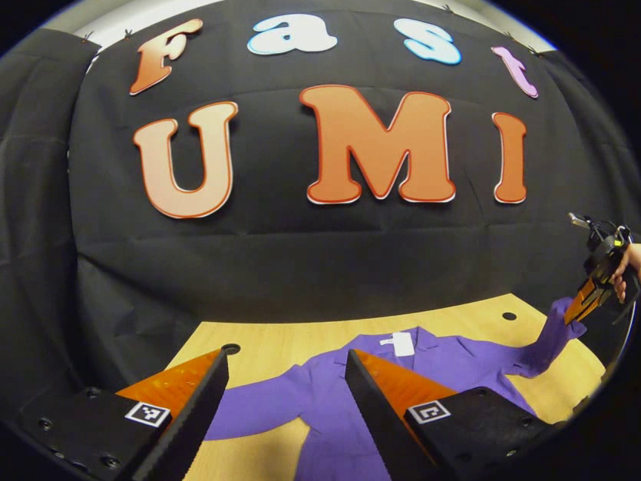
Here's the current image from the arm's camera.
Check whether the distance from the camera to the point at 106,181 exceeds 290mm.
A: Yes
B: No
A
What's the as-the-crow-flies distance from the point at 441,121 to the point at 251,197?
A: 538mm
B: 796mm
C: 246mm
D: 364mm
A
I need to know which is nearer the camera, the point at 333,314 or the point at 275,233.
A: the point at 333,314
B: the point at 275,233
B
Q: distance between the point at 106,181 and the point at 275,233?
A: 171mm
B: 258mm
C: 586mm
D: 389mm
C
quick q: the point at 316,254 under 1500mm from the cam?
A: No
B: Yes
B
